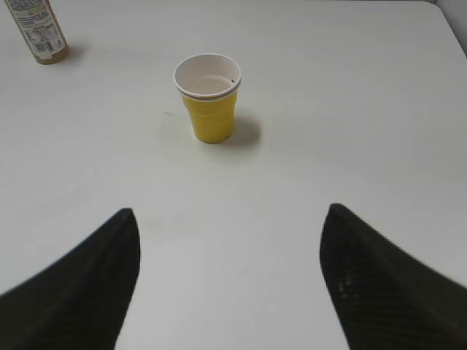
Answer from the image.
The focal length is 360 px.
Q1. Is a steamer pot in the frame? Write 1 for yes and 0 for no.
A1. 0

